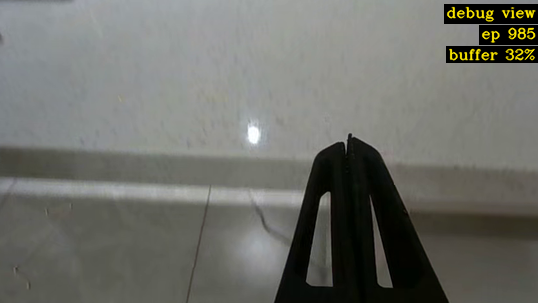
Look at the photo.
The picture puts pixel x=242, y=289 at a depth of 360 millimeters.
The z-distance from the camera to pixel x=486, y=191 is 272 millimeters.
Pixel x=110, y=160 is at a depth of 303 millimeters.
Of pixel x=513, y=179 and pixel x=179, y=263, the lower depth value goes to pixel x=513, y=179.
